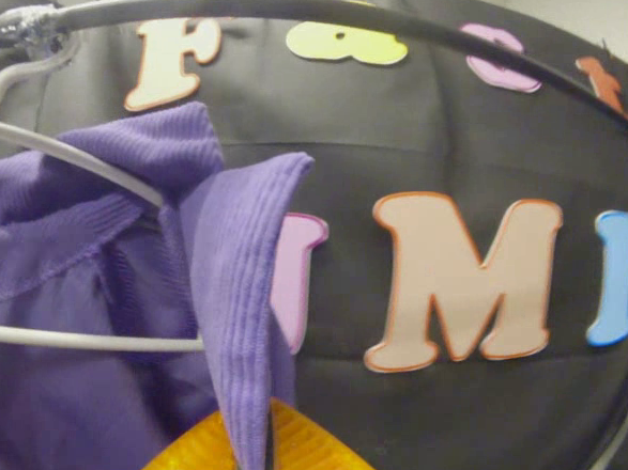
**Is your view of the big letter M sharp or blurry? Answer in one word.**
Sharp

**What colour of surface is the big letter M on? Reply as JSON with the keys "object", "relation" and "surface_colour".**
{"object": "letter M", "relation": "on", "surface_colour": "black"}

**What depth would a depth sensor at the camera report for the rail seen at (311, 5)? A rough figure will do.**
13 cm.

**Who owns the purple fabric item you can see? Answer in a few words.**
Can't tell from the photo.

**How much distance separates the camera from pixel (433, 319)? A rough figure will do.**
46 cm.

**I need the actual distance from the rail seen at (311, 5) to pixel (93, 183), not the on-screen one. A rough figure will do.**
15 cm.

